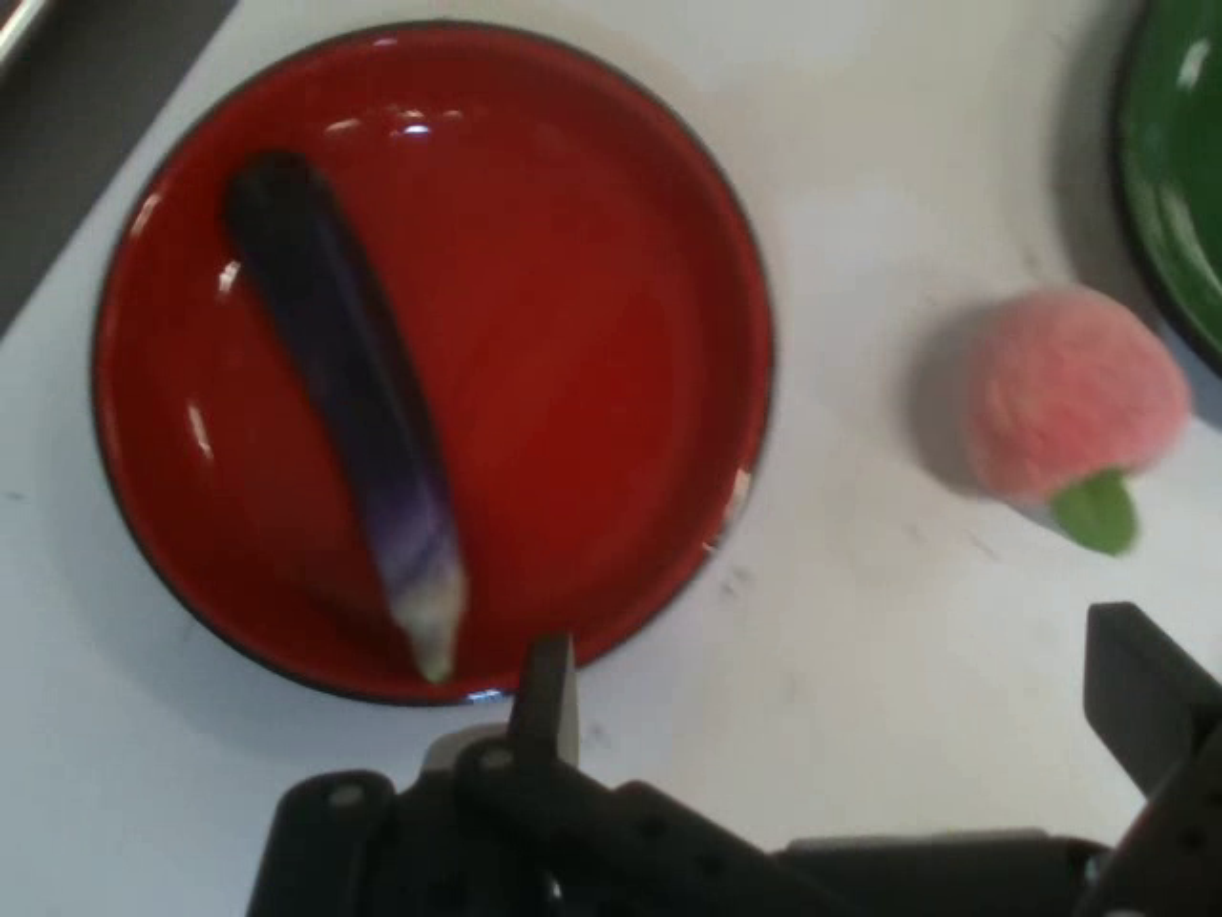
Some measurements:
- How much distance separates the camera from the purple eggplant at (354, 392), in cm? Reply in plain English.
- The distance between the lens and the purple eggplant at (354, 392) is 40.3 cm.
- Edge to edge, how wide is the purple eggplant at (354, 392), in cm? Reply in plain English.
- Width-wise, the purple eggplant at (354, 392) comes in at 3.7 cm.
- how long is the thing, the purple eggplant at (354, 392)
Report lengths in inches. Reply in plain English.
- Lengthwise, the purple eggplant at (354, 392) comes in at around 7.2 in.
